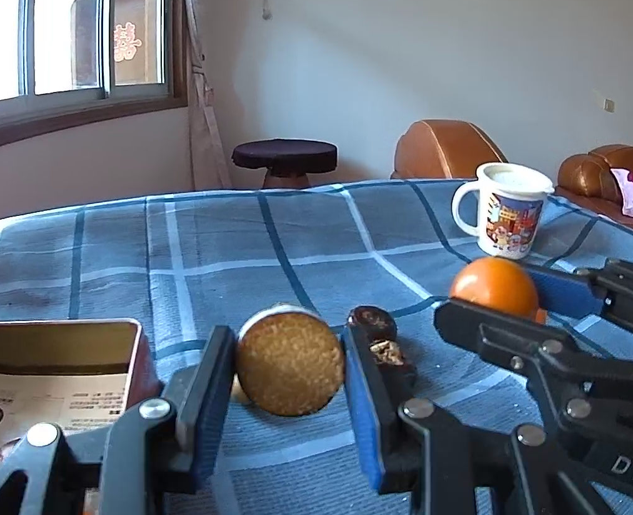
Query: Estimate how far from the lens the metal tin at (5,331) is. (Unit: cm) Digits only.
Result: 19.4
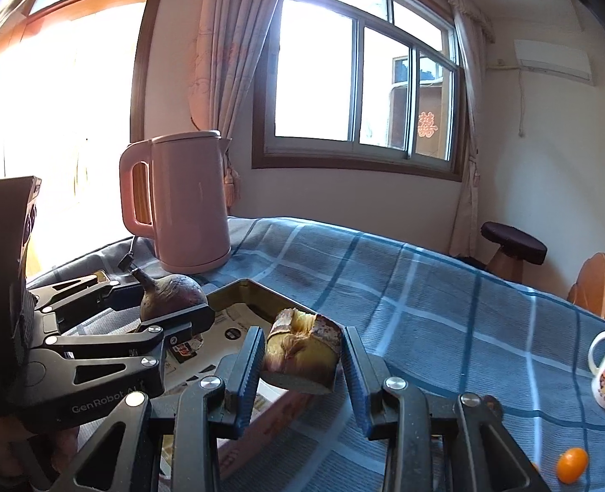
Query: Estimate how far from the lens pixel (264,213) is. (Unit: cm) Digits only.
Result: 123.8
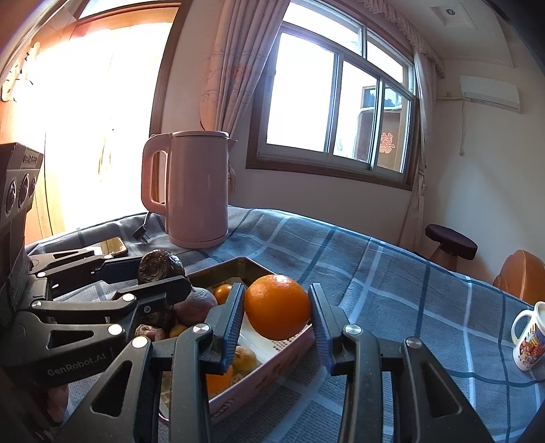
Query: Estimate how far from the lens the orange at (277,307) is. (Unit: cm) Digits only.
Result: 10.0
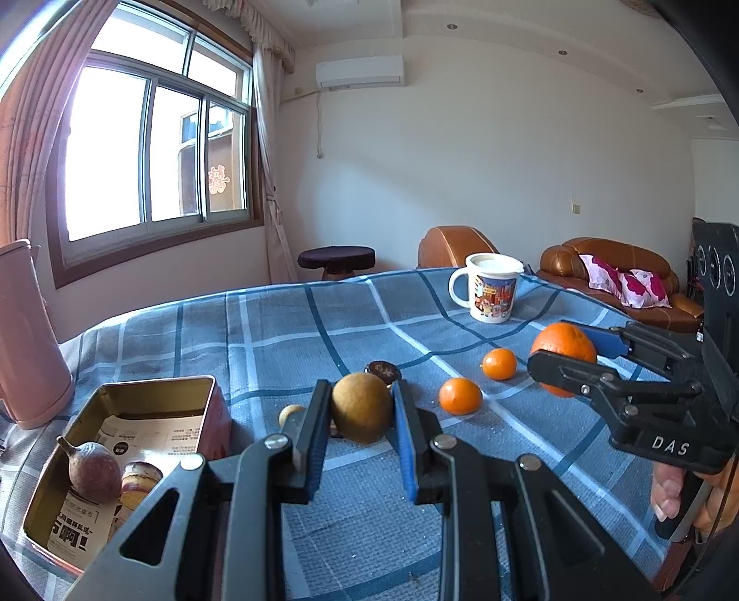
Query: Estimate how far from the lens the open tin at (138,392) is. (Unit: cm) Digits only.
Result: 20.7
